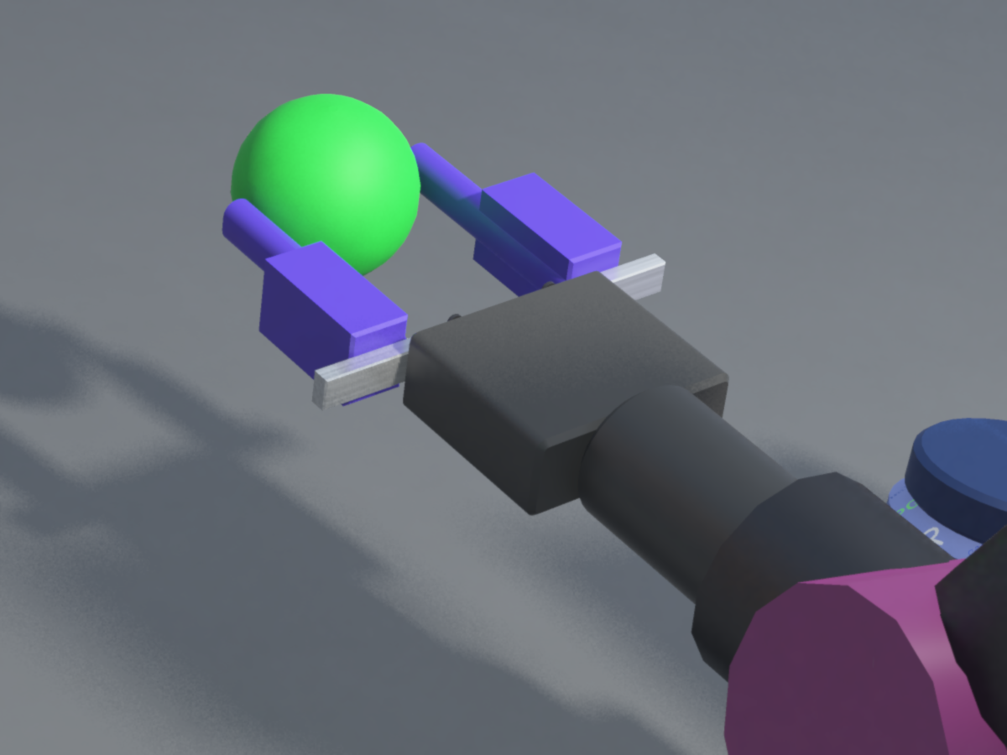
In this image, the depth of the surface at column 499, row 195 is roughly 1.14 m.
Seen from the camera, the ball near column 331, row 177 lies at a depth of 1.12 m.
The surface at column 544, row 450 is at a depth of 1.04 m.
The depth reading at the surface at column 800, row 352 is 1.46 m.
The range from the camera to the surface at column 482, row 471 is 1.06 m.
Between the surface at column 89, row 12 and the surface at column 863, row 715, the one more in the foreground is the surface at column 863, row 715.
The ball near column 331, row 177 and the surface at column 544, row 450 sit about 0.13 m from each other.
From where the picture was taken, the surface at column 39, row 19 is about 1.64 m away.
